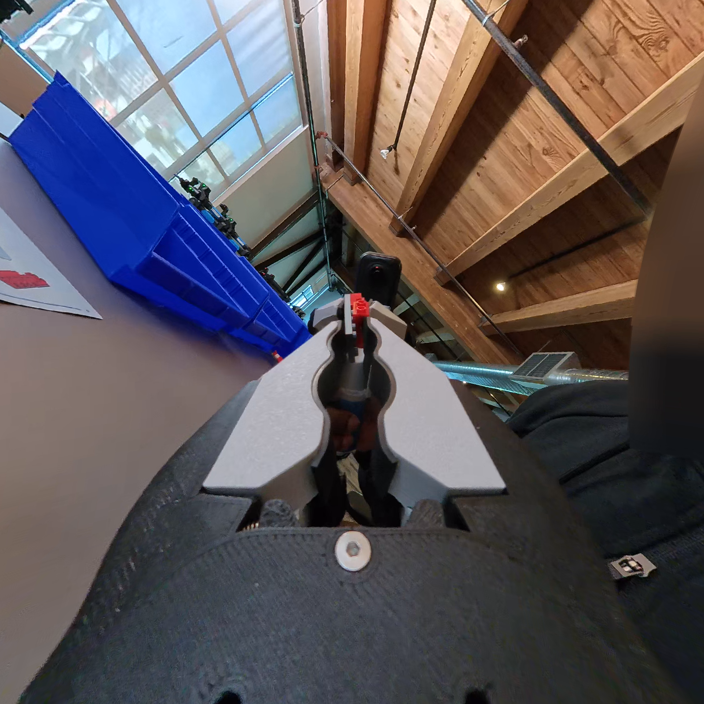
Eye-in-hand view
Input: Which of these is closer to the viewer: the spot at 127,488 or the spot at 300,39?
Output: spot at 127,488
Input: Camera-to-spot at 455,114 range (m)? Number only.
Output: 2.62
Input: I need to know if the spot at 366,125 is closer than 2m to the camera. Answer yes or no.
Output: no
